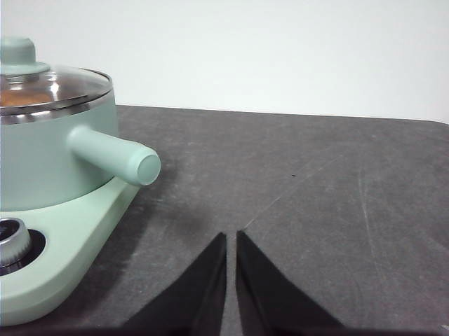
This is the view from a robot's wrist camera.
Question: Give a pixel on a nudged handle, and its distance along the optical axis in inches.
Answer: <113, 155>, 9.6 inches

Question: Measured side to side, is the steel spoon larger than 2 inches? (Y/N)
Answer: Not in the image

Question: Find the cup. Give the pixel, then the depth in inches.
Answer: No cup in view

